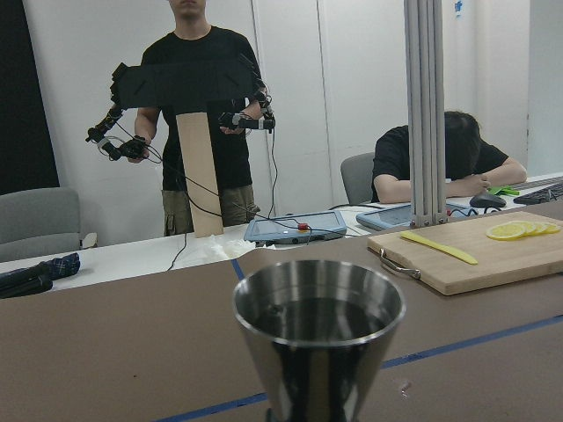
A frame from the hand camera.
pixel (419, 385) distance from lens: 358 mm
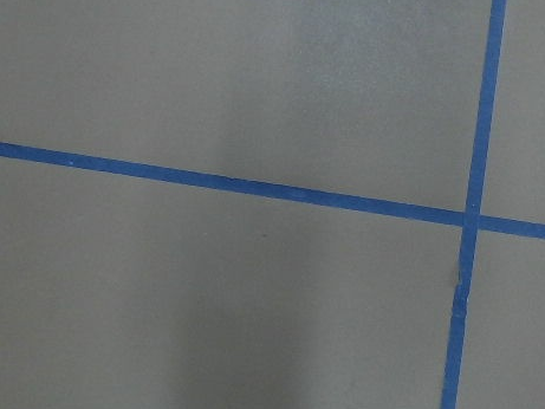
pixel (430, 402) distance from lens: 366 mm
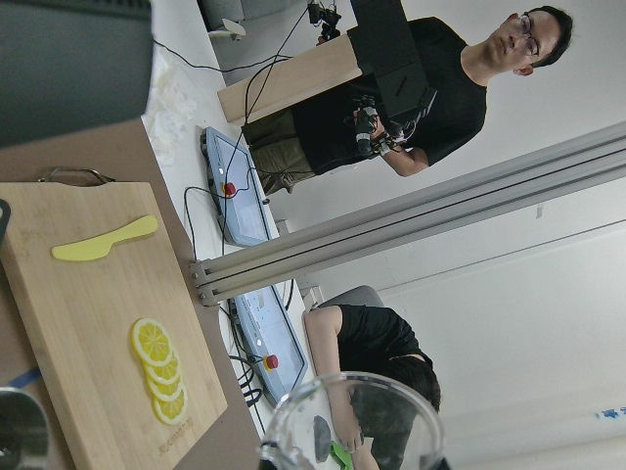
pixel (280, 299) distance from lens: 1142 mm
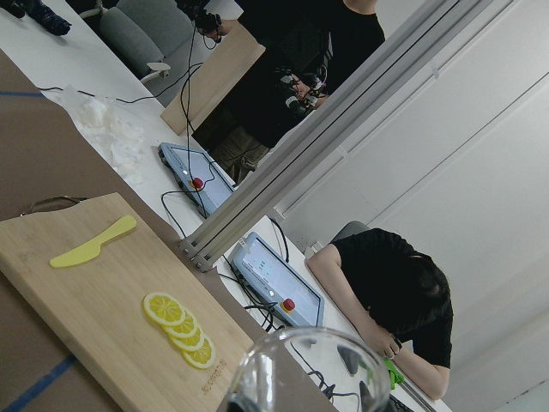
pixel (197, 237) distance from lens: 665 mm
